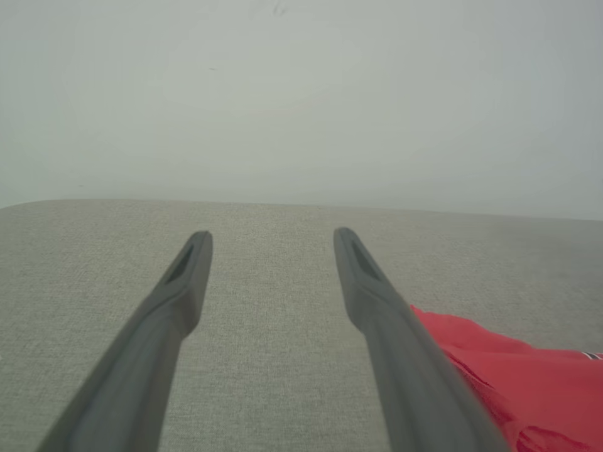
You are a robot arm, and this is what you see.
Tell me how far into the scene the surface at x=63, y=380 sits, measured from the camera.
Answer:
About 196 mm.
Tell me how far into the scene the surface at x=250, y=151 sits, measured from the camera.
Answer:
About 581 mm.
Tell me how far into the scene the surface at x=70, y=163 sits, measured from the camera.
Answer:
About 567 mm.
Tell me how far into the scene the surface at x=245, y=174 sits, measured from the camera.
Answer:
About 603 mm.
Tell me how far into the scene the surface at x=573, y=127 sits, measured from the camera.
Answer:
About 609 mm.
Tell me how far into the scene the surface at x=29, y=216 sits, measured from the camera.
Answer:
About 377 mm.
